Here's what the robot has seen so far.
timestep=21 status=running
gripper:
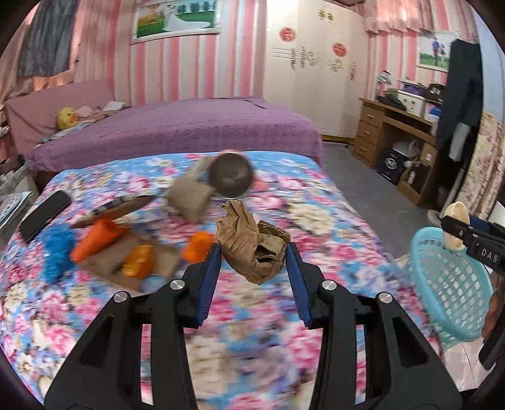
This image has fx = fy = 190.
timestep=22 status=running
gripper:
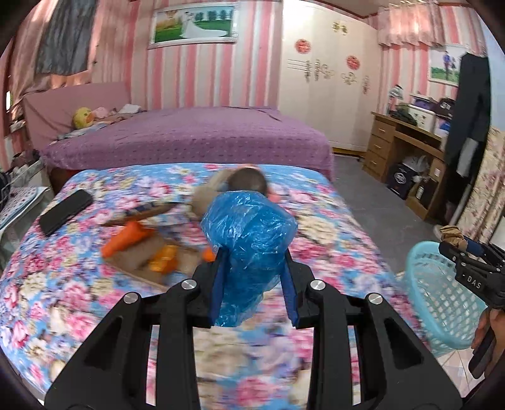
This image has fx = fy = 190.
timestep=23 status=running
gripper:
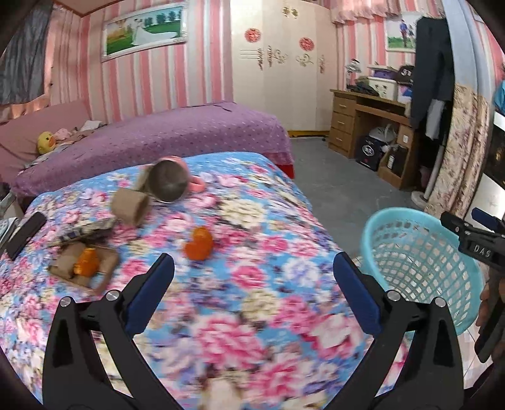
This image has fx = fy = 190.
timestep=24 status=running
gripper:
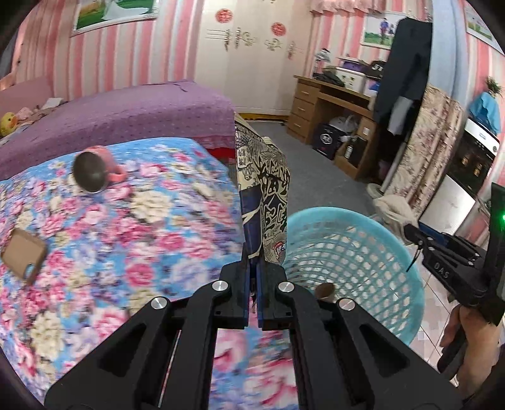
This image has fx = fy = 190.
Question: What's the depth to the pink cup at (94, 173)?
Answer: 270 mm

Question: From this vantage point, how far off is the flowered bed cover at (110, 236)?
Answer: 202 mm

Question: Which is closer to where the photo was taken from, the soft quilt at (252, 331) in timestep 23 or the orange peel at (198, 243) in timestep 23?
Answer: the soft quilt

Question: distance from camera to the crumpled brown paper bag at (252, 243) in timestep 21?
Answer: 112 mm

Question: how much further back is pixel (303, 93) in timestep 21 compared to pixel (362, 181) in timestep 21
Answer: 591 mm

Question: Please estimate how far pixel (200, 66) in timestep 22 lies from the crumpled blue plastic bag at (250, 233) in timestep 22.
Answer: 3001 mm

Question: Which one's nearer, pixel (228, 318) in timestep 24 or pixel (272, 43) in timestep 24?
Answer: pixel (228, 318) in timestep 24

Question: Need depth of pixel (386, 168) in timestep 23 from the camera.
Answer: 1474 mm

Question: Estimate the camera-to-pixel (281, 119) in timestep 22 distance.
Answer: 1451 mm

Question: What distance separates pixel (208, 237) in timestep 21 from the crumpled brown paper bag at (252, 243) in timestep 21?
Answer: 107 mm

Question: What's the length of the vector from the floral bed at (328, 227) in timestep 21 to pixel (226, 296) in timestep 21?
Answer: 169 mm

